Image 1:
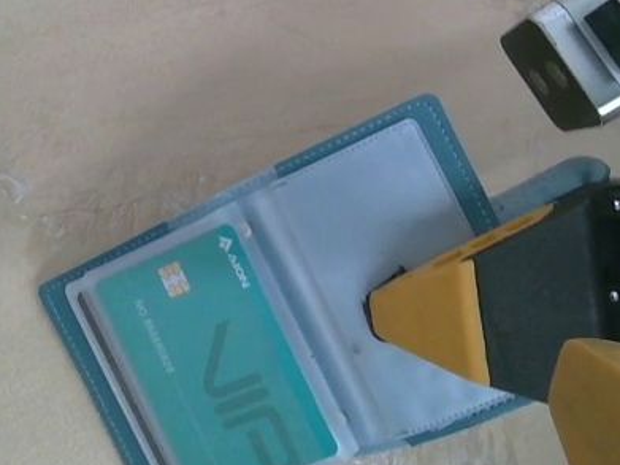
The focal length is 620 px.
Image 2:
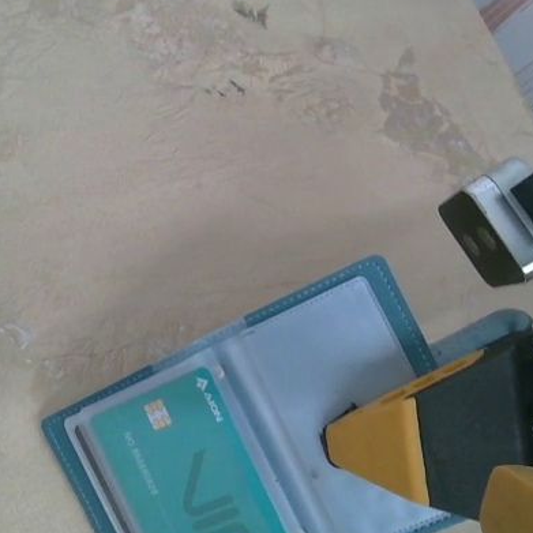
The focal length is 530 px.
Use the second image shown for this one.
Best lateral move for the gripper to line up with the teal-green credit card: left.
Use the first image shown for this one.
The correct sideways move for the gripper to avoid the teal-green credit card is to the right.
